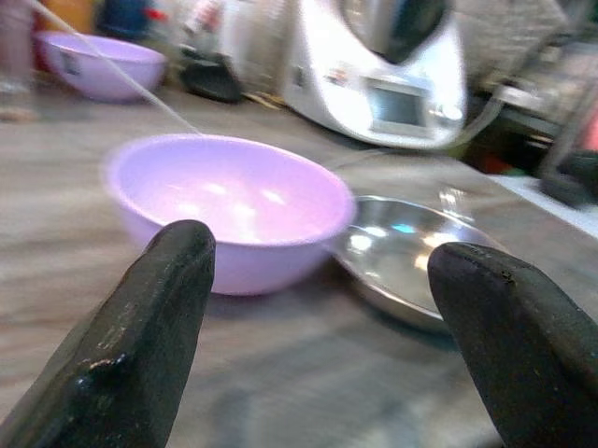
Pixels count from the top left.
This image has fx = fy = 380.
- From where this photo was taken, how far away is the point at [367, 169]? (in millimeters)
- Roughly 503 mm.
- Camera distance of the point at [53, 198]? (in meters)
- Roughly 0.272 m.
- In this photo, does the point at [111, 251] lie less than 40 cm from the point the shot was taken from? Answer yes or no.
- Yes.
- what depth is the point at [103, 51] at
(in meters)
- Roughly 0.510 m.
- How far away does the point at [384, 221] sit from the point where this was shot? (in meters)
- Roughly 0.315 m.
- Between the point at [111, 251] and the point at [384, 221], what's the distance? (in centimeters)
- Roughly 20.5 cm.
